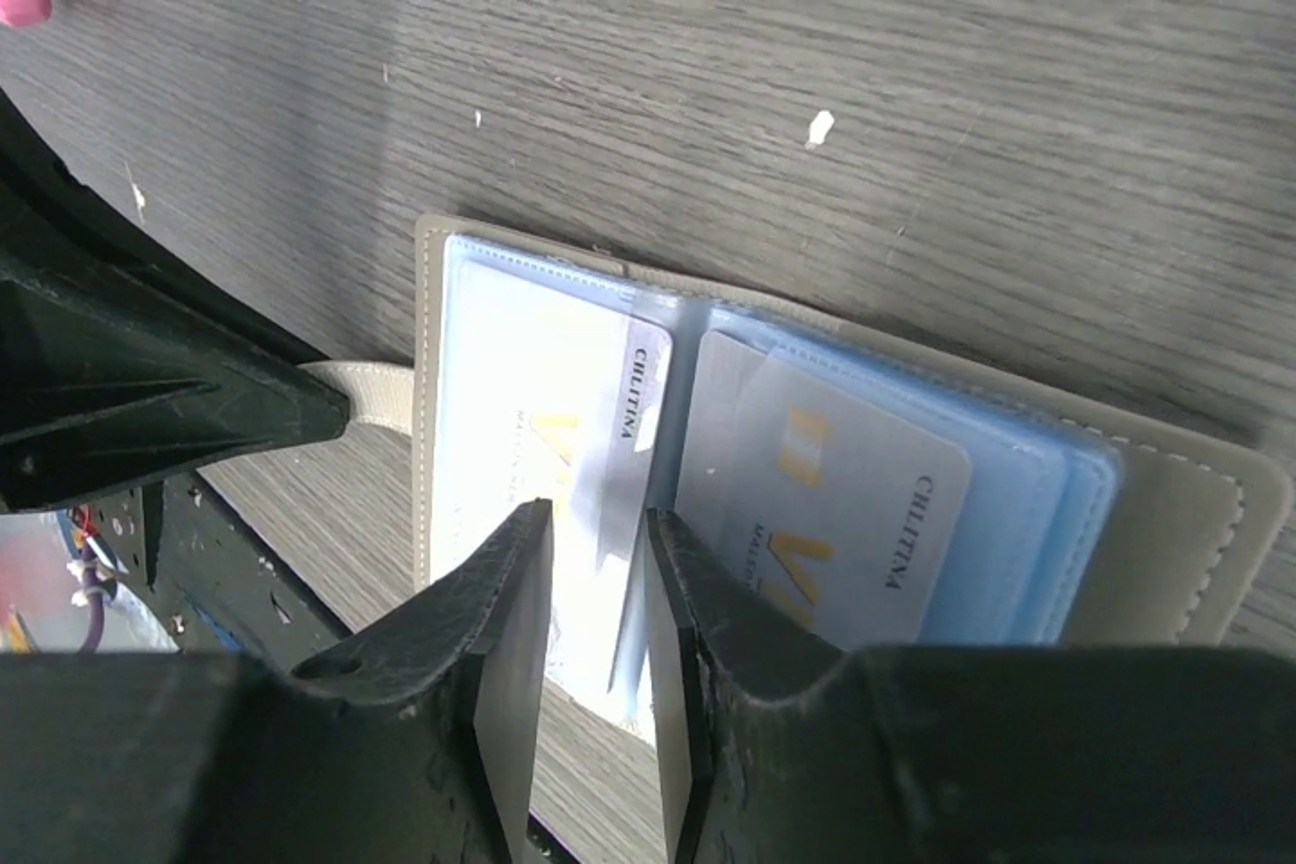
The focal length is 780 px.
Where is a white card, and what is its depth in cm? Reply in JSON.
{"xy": [823, 486], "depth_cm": 12.0}
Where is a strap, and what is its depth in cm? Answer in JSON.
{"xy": [371, 382], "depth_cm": 21.0}
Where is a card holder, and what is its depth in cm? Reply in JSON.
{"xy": [1205, 499], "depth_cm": 9.9}
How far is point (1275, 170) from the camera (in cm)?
8.9
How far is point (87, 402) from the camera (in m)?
0.173
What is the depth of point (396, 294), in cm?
20.3
